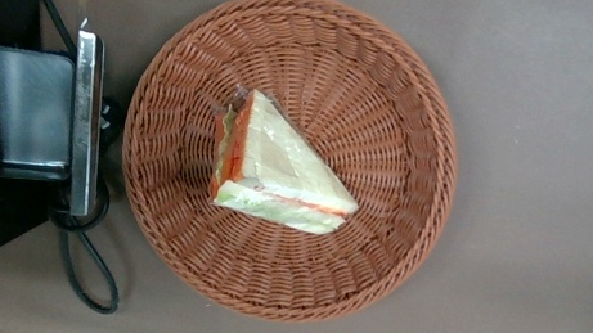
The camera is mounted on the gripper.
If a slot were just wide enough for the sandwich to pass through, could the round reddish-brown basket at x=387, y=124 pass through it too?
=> no
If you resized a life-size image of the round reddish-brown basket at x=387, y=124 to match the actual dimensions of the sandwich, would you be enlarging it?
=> no
